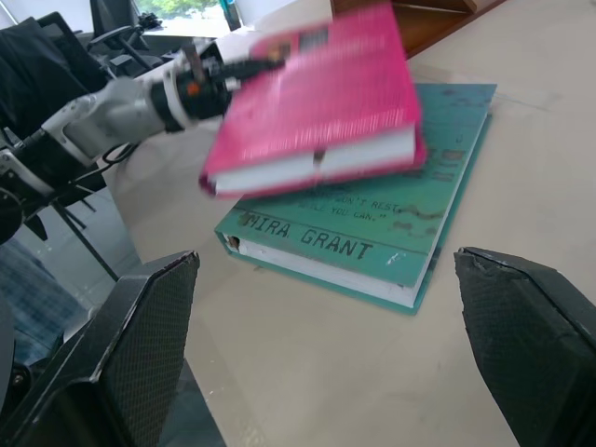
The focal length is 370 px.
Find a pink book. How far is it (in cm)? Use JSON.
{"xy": [331, 116], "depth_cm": 26.5}
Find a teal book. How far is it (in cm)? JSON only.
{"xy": [365, 239], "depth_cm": 25.1}
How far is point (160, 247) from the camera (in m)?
0.35
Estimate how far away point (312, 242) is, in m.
0.26
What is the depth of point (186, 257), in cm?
9.6
